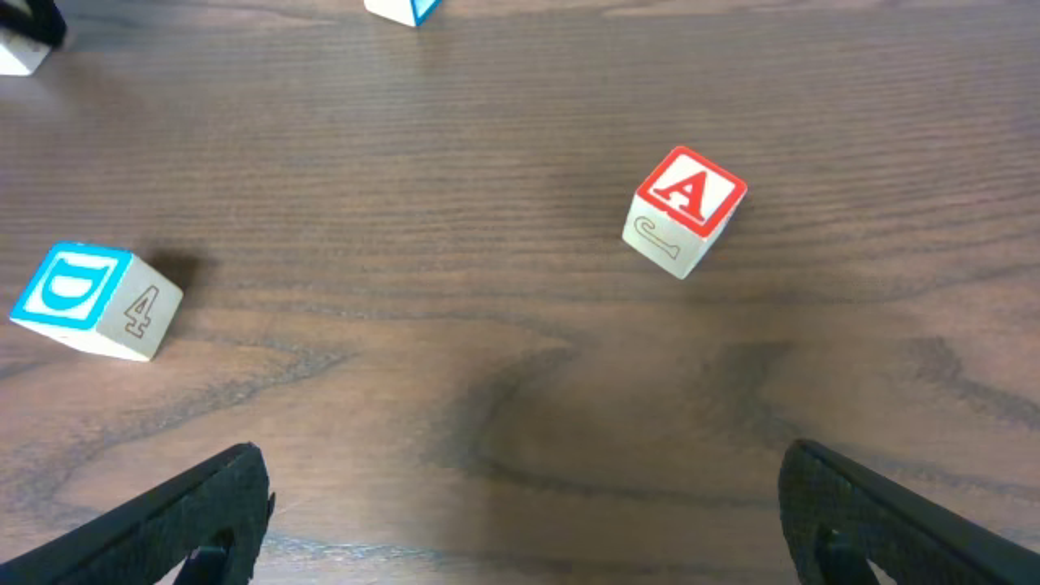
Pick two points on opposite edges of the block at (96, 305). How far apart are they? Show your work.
Physical span ≈ 3.6 cm
Edge pixels: (78, 348), (120, 251)
Apparent span = √((120 - 78)² + (348 - 251)²) = 106 px
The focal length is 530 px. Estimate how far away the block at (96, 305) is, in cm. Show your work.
Depth = focal length · physical span / apparent span = 530 · 3.6 / 106 = 18.0 cm
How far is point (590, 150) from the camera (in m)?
0.23
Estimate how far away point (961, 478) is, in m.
0.17
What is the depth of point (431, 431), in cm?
17.8
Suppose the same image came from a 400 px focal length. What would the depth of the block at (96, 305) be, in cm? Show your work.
Depth = focal length · physical span / apparent span = 400 · 3.6 / 106 = 13.6 cm
